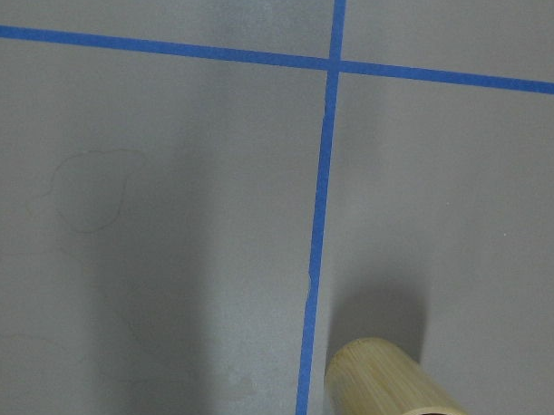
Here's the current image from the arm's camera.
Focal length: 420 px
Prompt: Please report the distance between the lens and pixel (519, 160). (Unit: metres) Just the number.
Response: 0.371

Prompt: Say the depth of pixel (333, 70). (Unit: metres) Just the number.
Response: 0.361

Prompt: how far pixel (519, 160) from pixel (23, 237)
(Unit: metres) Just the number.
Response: 0.433

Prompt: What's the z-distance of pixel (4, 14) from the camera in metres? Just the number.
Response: 0.346

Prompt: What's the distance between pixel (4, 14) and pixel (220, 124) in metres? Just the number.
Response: 0.202

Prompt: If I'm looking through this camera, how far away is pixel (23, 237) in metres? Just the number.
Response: 0.350

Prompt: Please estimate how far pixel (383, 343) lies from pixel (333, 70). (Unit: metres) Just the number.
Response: 0.236

